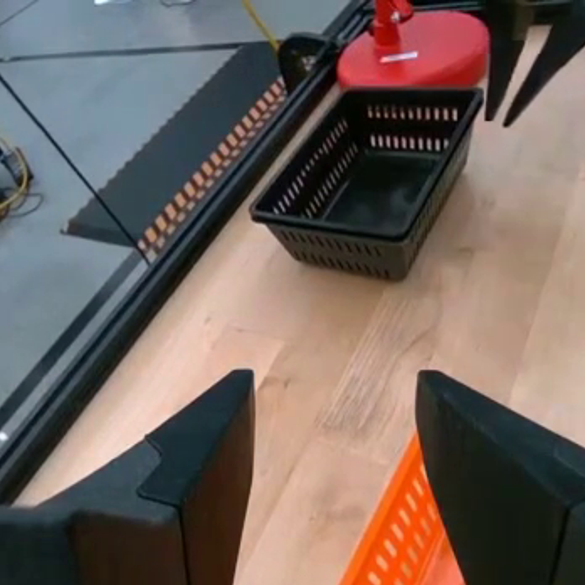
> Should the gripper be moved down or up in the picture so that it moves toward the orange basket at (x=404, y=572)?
down
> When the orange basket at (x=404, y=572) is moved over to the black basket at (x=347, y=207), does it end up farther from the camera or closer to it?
farther
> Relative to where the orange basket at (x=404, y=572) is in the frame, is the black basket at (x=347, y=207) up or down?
up
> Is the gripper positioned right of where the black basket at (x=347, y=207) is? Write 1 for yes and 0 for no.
0
